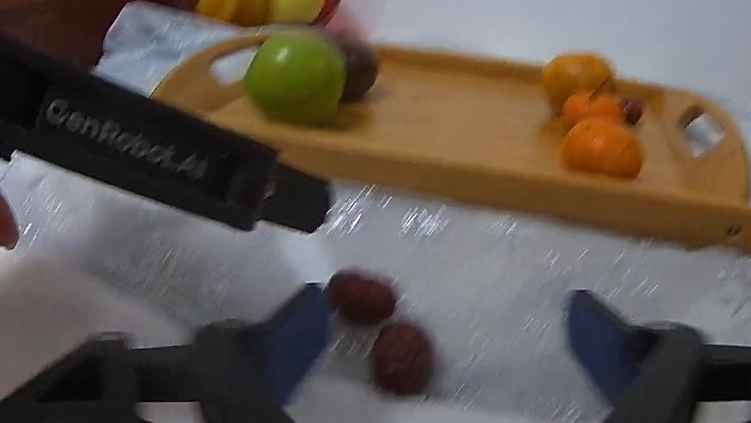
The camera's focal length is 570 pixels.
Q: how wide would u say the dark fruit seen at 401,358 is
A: 2.0 centimetres
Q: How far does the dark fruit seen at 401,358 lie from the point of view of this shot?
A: 16.3 centimetres
